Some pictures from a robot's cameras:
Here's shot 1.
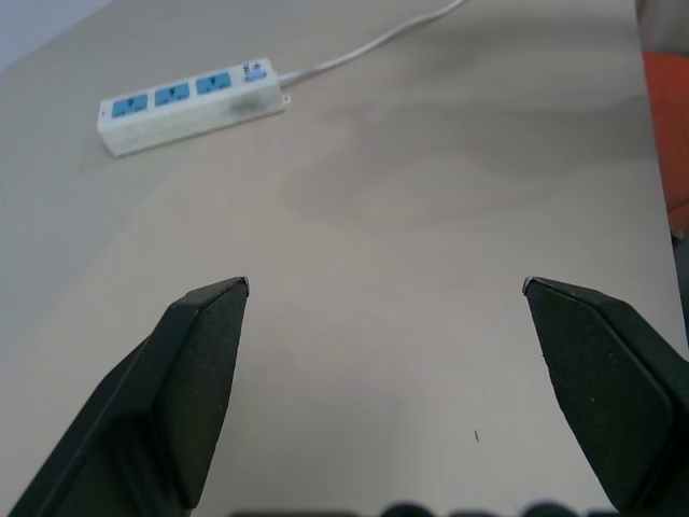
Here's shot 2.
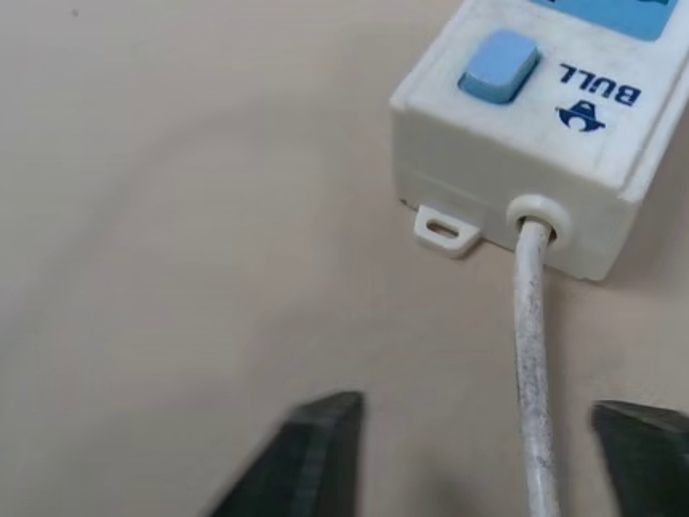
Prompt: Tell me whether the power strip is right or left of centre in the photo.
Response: Right

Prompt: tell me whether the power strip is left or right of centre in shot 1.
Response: Left

